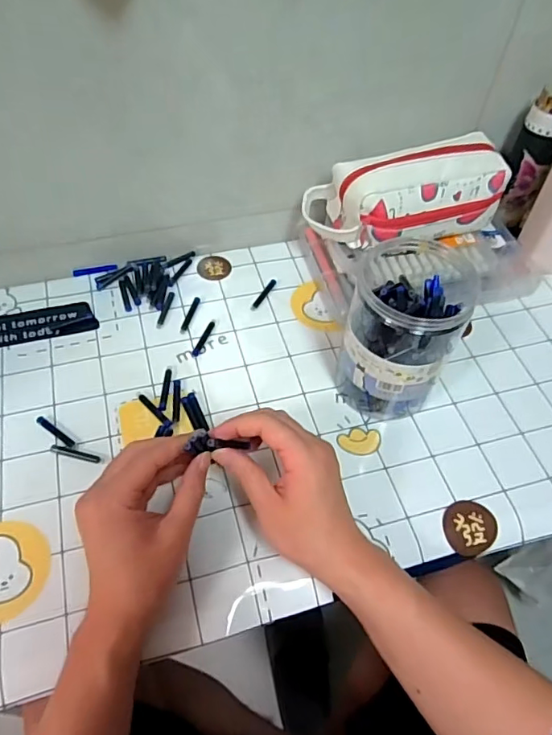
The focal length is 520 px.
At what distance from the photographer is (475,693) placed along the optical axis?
35.5cm

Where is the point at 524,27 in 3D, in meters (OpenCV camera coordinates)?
(0.259, -0.355, 0.542)

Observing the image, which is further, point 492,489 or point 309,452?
point 492,489

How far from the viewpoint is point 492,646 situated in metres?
0.377

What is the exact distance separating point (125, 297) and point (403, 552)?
400 millimetres

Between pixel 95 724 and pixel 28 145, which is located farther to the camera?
pixel 28 145

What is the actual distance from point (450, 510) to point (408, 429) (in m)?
0.088

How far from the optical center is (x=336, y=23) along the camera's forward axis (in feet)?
1.587

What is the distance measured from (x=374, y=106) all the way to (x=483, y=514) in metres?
0.436

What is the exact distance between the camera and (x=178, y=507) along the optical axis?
1.273 feet

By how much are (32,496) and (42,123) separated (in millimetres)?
342

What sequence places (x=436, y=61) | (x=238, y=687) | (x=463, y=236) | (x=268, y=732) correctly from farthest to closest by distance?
(x=238, y=687) → (x=268, y=732) → (x=463, y=236) → (x=436, y=61)

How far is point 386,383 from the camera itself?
1.540 feet

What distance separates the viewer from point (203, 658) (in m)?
1.009

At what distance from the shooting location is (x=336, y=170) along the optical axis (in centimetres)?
56.4

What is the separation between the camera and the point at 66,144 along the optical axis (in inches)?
19.85

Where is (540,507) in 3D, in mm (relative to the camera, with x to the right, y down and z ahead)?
(244, 130, 480)

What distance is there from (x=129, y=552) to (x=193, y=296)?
0.319 meters

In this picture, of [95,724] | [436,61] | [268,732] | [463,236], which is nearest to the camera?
[95,724]

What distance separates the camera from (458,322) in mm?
412

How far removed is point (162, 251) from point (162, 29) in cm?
25.0

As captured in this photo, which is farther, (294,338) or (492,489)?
(294,338)

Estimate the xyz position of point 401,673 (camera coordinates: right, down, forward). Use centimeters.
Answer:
(9.2, 22.4, 38.1)
